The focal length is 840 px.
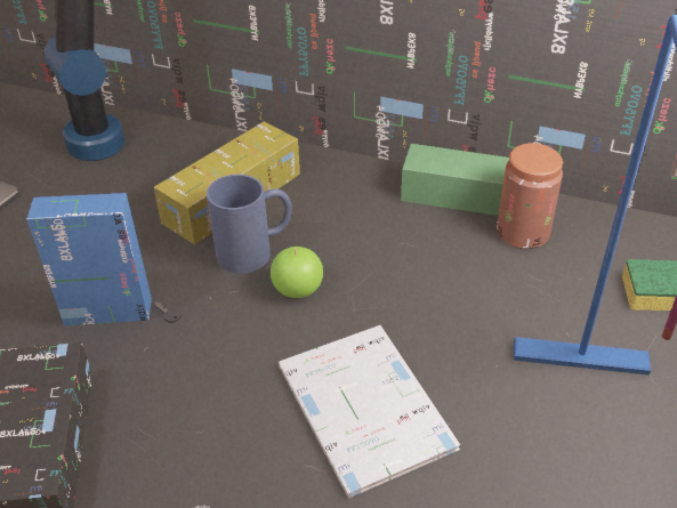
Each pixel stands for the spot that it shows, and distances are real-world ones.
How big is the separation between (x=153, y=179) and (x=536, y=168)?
0.558 meters

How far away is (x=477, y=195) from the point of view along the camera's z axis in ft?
3.817

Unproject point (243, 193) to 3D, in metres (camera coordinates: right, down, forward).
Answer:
(-0.122, -0.078, 1.096)

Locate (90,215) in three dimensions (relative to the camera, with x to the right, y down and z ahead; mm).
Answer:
(-266, -42, 927)

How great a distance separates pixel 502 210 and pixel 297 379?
36.5 cm

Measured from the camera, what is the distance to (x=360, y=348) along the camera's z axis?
99.0 cm

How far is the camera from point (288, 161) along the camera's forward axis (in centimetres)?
121.8

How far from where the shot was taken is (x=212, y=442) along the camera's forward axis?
2.986 feet

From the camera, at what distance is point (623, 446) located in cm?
89.0

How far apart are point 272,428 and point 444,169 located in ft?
1.476

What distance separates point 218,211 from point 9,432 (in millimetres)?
341

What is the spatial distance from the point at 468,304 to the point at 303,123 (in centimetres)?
58.7

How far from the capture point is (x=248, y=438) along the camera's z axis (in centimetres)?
91.2

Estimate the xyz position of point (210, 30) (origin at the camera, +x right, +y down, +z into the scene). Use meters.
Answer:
(-0.215, -0.379, 1.440)

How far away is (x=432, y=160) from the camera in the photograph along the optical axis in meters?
1.179

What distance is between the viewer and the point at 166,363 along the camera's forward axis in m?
0.992

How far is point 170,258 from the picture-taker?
112.4 centimetres
